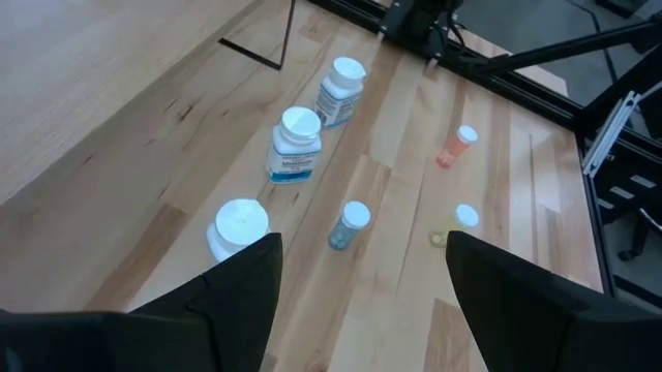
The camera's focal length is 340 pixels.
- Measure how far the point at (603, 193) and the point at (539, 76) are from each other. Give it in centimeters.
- 28.6 centimeters.
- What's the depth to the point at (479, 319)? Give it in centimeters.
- 8.7 centimeters.
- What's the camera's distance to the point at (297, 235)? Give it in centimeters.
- 35.5 centimeters.
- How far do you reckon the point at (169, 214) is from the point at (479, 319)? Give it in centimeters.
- 31.2 centimeters.
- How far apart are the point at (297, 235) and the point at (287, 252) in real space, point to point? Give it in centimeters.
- 2.3 centimeters.
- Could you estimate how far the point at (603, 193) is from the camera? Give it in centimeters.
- 70.9 centimeters.
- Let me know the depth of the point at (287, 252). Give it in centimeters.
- 34.1 centimeters.
